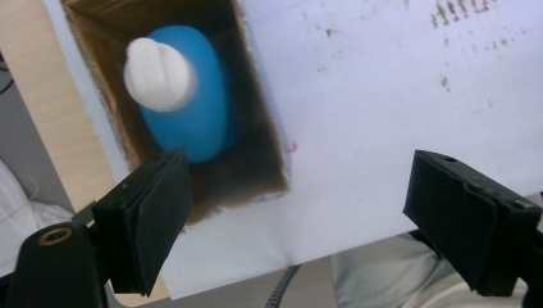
How far does the box at 243,176 sit from the white cap at 160,81 in inches?
3.2

Would you mind estimating how wide the white cap at 160,81 is in inches?
1.3

